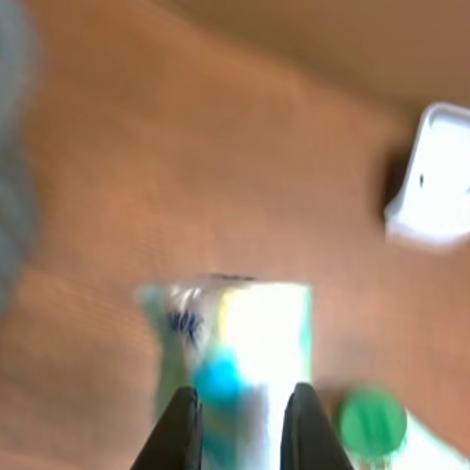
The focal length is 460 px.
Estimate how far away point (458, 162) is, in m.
0.508
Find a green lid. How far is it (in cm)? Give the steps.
Position in the image: (374, 413)
Edges: (347, 398), (396, 448)
Size in the image = √((396 - 347)² + (448 - 398)²) = 70 px
True size ≈ 6.2 cm
Depth = focal length × true size / size in the image = 460 × 6.2 / 70 = 40.7 cm
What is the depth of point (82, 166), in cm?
52.4
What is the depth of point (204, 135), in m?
0.560
